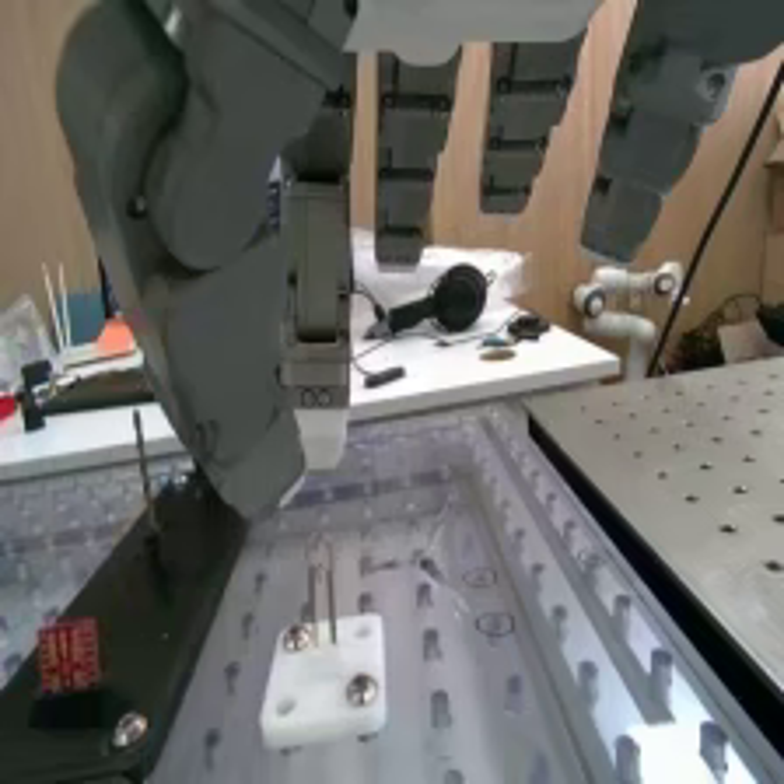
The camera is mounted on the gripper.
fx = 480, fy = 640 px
Question: If the image is cropped to the columns between its left edge and the headphones's center, is the white block located at <323, 701>'s center inside the crop?
a) no
b) yes
Answer: b

Question: In pixel coordinates, is x of the white block located at <323, 701> minus x of the headphones negative or positive?
a) negative
b) positive
Answer: a

Question: With two side-by-side cameras at this spot, which would have the smaller pixel offset between views: the headphones or the white block located at <323, 701>?
a) the headphones
b) the white block
Answer: a

